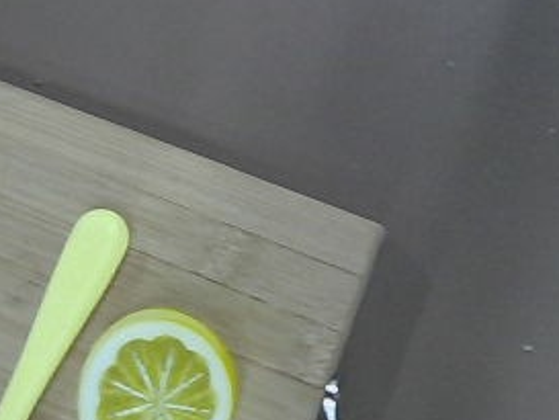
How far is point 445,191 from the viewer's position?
36.1cm

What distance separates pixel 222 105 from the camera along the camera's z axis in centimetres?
38.2

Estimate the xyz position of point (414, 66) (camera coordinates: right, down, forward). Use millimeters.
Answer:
(53, -56, 365)

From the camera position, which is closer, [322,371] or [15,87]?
[322,371]

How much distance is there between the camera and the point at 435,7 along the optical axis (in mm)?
364

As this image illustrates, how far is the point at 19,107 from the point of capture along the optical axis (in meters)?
0.382

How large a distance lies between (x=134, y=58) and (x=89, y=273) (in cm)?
9.0

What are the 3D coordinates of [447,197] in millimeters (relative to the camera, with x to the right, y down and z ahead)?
(65, -5, 361)

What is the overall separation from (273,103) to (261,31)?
0.029 metres

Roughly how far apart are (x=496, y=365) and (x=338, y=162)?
0.099 meters

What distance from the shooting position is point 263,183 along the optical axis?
0.360m

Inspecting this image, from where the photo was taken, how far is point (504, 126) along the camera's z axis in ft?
1.171

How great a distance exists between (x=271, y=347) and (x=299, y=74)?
10.7cm

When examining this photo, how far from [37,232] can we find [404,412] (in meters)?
0.158

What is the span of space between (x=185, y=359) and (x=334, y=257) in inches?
2.59

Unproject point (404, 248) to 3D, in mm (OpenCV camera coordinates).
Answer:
(48, 15, 364)

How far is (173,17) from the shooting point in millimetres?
387

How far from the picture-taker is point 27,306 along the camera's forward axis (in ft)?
1.238

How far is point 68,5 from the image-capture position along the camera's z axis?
1.305 feet

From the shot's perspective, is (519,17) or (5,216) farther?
(5,216)
